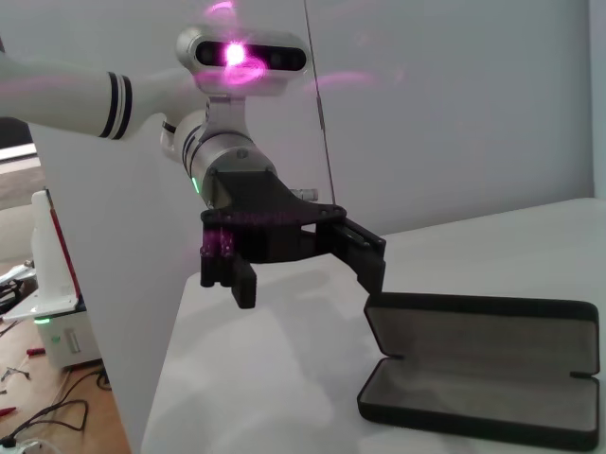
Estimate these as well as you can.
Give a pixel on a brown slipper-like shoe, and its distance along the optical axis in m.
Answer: Not in view
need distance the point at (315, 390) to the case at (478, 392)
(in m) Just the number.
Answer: 0.129
